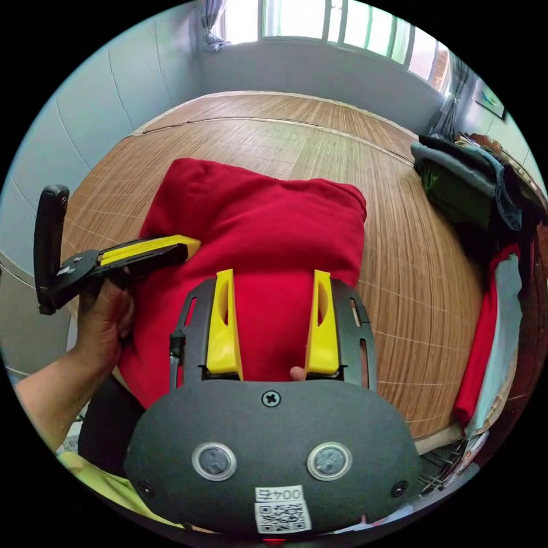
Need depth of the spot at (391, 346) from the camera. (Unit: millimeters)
185 millimeters
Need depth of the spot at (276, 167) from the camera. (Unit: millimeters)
305 millimeters
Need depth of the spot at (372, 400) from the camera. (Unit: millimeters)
40 millimeters
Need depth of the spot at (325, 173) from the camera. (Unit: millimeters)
303 millimeters
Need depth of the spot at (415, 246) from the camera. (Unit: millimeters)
246 millimeters
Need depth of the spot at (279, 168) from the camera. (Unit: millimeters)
303 millimeters
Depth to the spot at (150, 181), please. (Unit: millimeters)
303 millimeters
